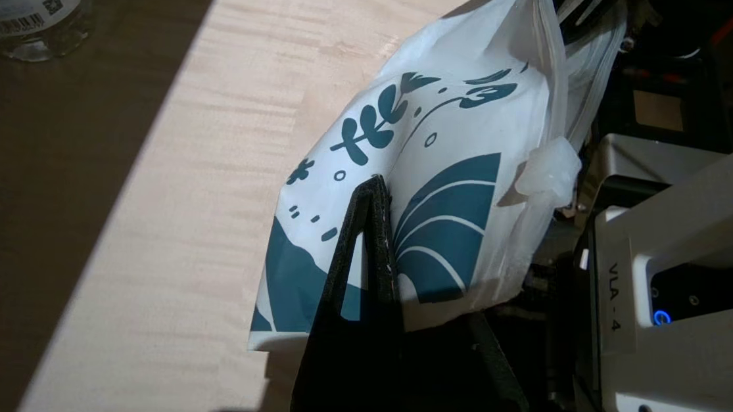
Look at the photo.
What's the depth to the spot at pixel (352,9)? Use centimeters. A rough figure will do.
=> 30
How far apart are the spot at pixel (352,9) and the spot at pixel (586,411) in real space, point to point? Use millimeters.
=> 402
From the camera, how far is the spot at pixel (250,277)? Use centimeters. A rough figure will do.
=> 22
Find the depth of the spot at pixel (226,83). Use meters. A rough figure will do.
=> 0.26
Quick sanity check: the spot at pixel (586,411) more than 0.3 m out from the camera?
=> Yes
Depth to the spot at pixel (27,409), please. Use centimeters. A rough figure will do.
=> 18
